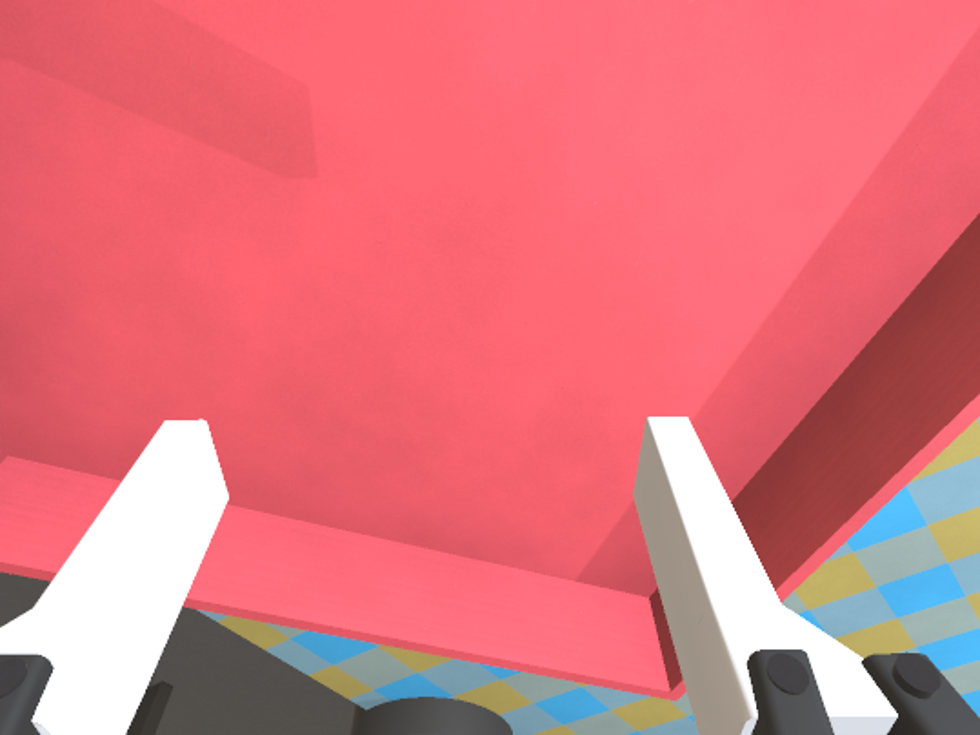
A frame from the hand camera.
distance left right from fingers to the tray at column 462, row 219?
Right 0.5 cm
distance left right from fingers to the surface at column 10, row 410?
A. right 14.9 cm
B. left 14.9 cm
B
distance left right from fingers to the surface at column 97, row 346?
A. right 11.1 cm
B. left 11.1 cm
B
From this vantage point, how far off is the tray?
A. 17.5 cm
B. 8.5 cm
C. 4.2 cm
A
